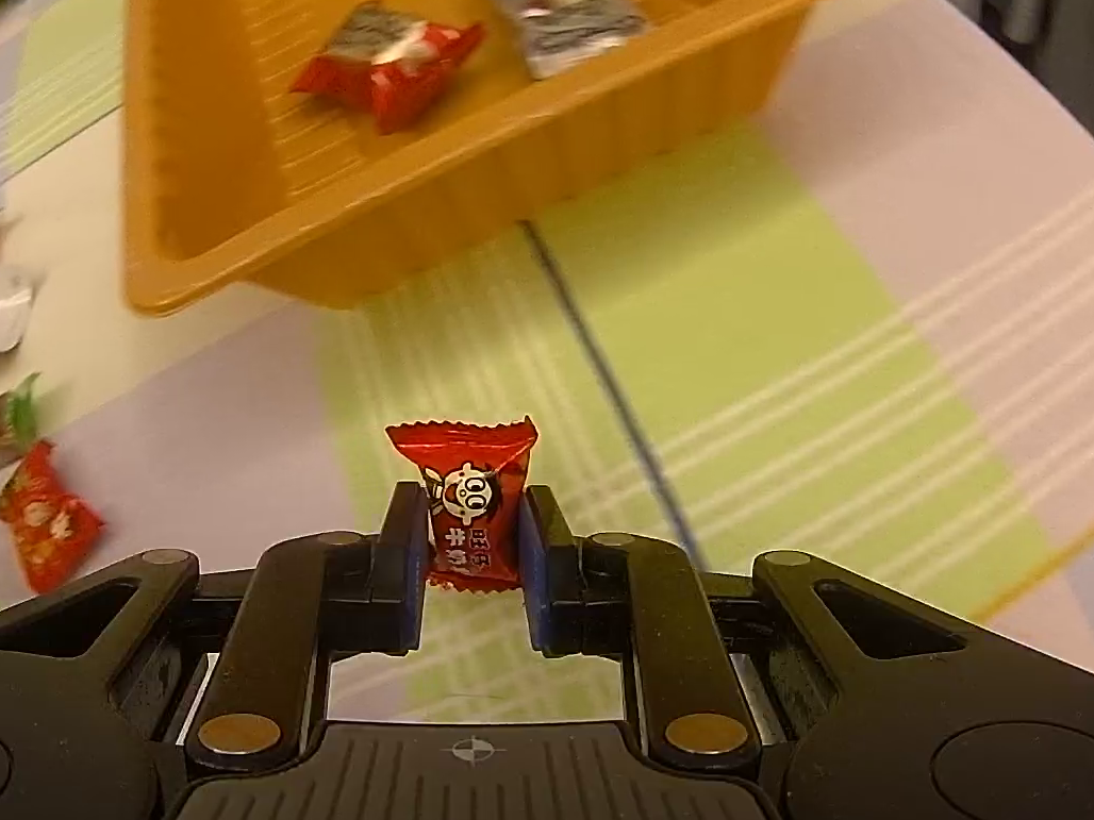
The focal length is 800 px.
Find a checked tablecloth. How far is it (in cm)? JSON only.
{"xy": [845, 345], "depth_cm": 18.4}
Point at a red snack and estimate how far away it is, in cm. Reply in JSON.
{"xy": [393, 68], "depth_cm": 25.1}
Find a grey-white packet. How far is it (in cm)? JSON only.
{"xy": [560, 2], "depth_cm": 25.1}
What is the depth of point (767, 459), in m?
0.177
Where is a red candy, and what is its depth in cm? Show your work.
Position in the image: (462, 491)
Edges: (462, 424), (465, 592)
Size in the image = √((465 − 462)² + (592 − 424)²) = 168 px
True size ≈ 3.1 cm
Depth = focal length × true size ÷ size in the image = 800 × 3.1 ÷ 168 = 14.8 cm
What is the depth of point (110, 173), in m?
0.325
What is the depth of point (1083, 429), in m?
0.150
